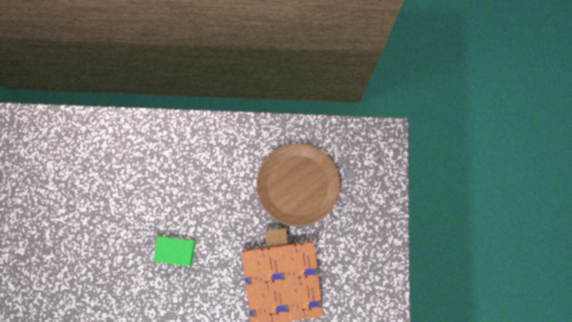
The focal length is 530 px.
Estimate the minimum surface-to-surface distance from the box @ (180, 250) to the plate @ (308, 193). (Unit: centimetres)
16.5
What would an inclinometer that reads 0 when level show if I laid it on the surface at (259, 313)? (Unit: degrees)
16
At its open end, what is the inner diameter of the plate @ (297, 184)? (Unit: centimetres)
18.0
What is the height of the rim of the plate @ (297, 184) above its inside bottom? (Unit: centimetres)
1.3
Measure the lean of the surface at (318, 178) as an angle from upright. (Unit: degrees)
90
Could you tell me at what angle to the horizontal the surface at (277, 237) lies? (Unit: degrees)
0
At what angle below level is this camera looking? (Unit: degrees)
78
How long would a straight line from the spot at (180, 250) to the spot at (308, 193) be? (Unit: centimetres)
30.4
